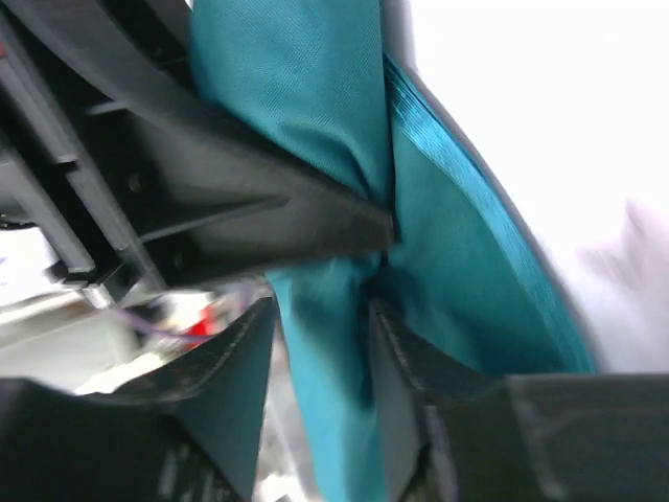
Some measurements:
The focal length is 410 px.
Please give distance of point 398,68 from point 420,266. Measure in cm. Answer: About 6.1cm
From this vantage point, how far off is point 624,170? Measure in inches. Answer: About 3.1in
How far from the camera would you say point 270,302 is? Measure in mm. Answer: About 141mm
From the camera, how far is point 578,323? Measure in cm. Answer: About 10.0cm
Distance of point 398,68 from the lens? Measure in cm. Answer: About 11.6cm
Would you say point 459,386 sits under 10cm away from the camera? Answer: Yes
